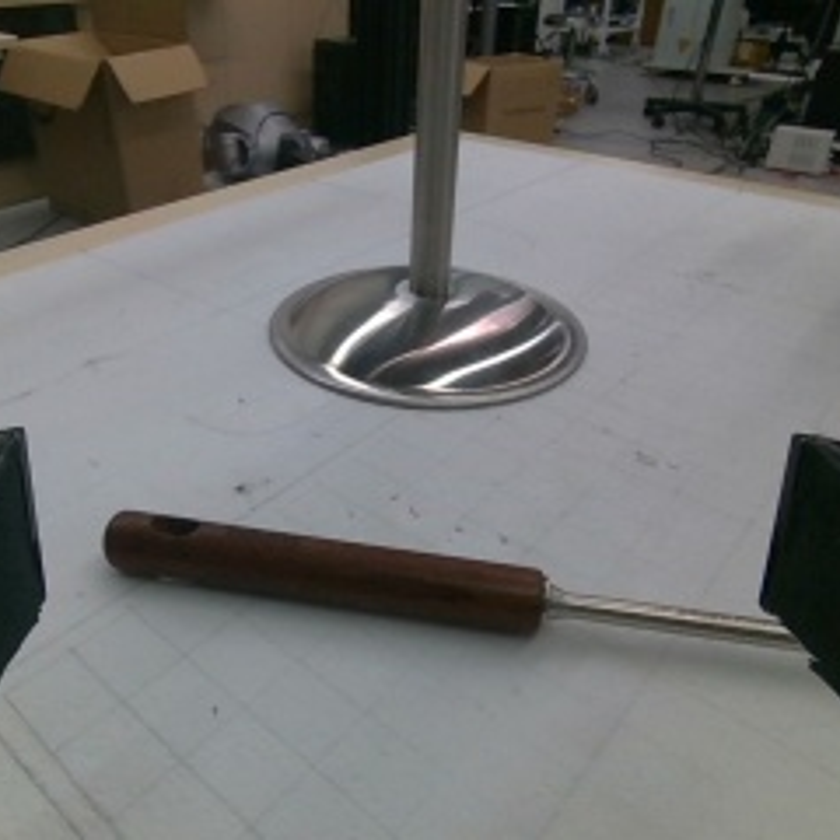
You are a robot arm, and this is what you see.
> If a cover slid in from the right edge of the image, would the shiny shaft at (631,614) be hidden after or before the brown wooden handle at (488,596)?
1: after
2: before
2
> To put a marker next to the shiny shaft on the side nearest the brown wooden handle, should it go on the right or left of the shiny shaft in the photo?
1: right
2: left
2
